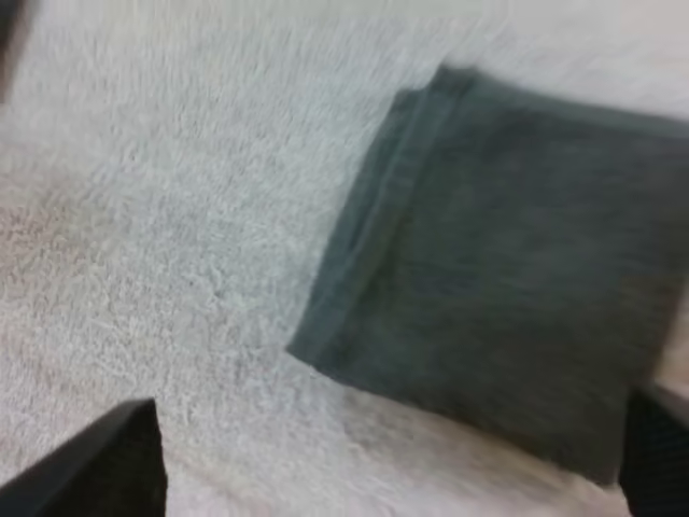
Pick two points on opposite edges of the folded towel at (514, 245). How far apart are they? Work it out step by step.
True span ~ 14.5 cm
Endpoints: (449, 417), (570, 102)
Apparent span = sqrt((570 - 449)**2 + (417 - 102)**2) = 337 px
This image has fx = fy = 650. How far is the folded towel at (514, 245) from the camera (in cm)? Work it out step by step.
Depth = focal length * true span / apparent span = 650 * 14.5 / 337 = 28.0 cm
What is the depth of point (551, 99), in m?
0.287
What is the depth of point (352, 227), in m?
0.306
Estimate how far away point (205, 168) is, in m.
0.329
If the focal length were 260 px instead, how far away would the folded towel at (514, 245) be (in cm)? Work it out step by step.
Depth = focal length * true span / apparent span = 260 * 14.5 / 337 = 11.2 cm
